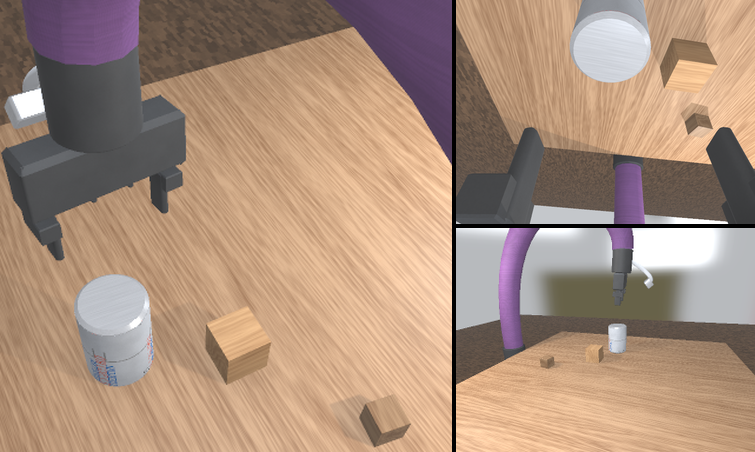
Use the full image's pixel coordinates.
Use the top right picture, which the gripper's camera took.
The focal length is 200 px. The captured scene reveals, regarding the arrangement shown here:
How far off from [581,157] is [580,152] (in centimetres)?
11.8

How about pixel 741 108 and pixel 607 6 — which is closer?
pixel 607 6

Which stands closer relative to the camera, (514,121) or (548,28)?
(548,28)

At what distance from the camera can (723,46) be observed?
285 millimetres

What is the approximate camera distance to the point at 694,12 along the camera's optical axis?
0.251m

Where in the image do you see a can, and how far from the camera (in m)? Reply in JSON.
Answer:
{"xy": [611, 39], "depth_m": 0.166}

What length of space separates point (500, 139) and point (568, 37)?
2.150 m

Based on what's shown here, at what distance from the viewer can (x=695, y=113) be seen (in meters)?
0.401

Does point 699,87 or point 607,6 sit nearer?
point 607,6

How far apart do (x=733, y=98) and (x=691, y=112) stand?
0.076m

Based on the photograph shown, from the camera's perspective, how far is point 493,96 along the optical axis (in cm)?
39.4

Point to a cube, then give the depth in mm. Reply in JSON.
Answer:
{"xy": [686, 65], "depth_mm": 253}

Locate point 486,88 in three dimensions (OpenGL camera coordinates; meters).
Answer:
(-0.918, 0.179, -1.515)

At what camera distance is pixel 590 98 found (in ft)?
1.259

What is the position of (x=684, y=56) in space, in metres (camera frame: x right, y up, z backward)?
(0.101, 0.072, -0.252)

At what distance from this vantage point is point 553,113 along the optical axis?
1.399 ft

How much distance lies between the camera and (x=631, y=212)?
46.4cm

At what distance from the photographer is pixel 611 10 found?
0.501 feet

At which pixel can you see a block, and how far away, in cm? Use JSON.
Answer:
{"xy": [698, 125], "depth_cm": 38.0}

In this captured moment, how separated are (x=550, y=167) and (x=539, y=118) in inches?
92.72
